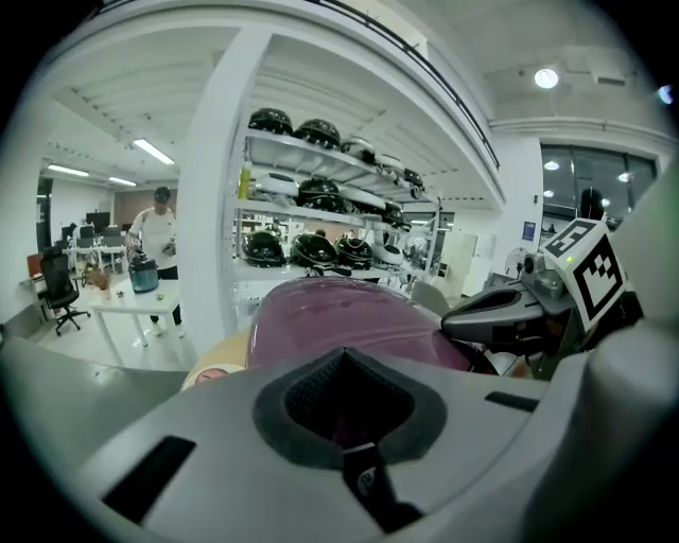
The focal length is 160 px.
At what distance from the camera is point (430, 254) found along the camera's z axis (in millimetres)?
1716

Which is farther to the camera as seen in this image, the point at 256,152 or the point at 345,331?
the point at 256,152

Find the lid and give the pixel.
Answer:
[340,318]

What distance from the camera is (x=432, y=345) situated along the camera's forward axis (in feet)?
0.462

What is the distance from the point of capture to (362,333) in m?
0.129

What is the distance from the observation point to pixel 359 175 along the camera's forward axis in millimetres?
1269

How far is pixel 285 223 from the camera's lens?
4.932 metres

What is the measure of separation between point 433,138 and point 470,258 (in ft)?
10.562

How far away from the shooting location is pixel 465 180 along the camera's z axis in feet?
8.482

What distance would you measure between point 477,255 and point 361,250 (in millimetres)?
3867

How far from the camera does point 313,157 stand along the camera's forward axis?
98.8 cm

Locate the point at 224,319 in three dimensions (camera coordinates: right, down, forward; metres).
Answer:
(-0.691, 0.302, 0.803)

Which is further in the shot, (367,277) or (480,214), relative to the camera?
(480,214)

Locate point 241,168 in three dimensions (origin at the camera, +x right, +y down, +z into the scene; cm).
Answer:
(-56.4, -57.0, 73.1)

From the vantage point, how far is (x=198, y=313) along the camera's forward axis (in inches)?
27.11

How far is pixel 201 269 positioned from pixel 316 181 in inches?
34.57

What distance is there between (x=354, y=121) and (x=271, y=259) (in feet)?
6.980

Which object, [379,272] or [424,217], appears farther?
[424,217]
